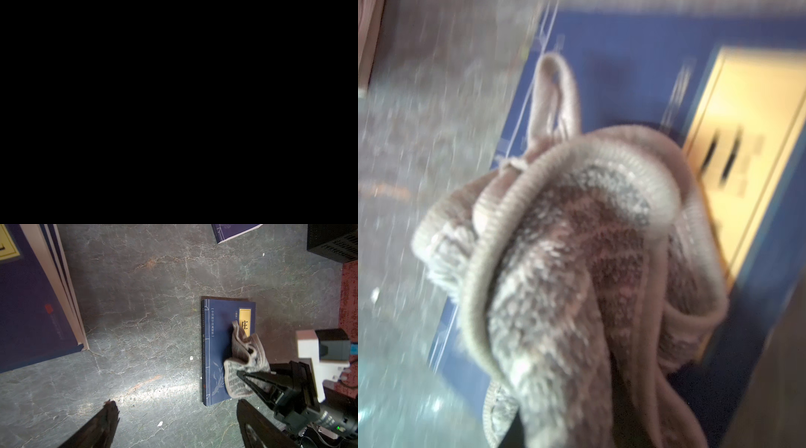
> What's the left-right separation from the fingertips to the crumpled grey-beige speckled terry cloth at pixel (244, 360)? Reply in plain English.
4.6 in to the right, roughly.
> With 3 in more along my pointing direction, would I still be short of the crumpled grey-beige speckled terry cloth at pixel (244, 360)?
yes
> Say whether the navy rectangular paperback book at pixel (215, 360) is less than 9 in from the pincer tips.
yes
